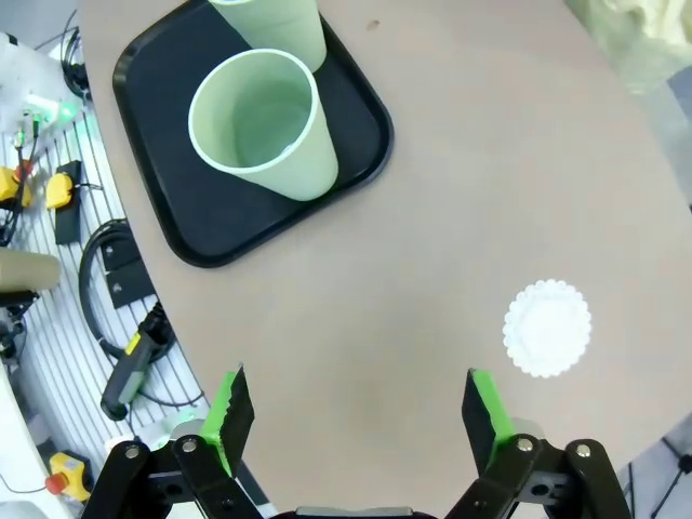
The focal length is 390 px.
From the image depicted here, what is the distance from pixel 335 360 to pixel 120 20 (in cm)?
56.2

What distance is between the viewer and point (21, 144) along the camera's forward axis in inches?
21.17

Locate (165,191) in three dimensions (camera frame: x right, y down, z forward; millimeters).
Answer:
(-206, -90, 404)

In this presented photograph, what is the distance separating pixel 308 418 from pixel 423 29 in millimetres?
436

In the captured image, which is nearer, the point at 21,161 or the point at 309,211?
the point at 309,211

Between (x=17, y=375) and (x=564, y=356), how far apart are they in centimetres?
99.1

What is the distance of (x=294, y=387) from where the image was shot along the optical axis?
38.6 cm

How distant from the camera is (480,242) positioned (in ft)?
1.194

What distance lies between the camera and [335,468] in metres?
0.382

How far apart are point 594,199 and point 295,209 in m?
0.310

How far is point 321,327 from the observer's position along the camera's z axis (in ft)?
1.255

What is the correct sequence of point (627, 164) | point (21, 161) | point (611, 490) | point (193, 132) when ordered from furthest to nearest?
1. point (21, 161)
2. point (627, 164)
3. point (193, 132)
4. point (611, 490)

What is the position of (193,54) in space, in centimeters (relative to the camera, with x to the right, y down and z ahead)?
(-18.9, -26.5, 40.1)

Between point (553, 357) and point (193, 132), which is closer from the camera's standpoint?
point (193, 132)

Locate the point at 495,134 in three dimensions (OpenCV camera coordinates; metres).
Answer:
(0.149, -0.139, 0.361)

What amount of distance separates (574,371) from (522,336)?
7.4 centimetres

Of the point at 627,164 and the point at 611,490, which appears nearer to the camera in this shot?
the point at 611,490

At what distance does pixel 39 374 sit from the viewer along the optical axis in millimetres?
607

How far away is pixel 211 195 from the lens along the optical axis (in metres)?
0.396

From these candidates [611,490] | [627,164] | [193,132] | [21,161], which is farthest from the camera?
[21,161]

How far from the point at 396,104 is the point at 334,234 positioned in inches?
5.81

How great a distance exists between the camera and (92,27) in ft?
1.402

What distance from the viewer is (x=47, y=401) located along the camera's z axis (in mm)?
606
